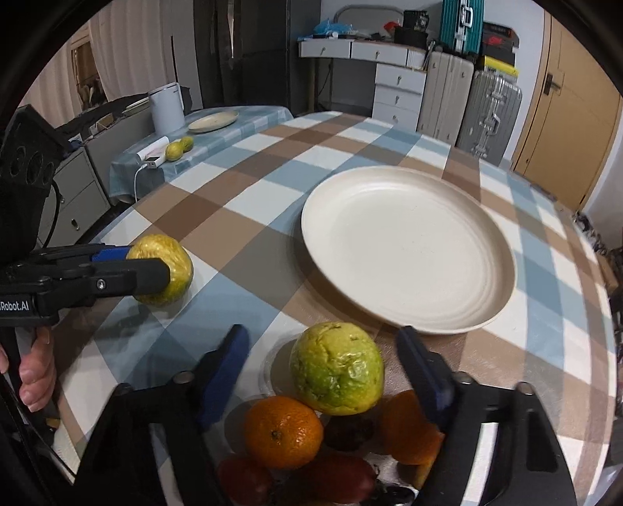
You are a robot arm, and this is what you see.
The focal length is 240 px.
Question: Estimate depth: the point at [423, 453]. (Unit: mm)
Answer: 78 millimeters

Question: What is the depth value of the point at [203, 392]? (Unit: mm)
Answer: 64 millimeters

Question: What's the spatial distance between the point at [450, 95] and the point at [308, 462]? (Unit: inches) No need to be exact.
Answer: 75 inches

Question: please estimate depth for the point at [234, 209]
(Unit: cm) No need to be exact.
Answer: 24 centimeters

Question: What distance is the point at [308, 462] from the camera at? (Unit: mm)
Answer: 93 millimeters

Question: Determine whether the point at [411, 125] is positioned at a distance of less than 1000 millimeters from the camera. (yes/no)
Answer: no

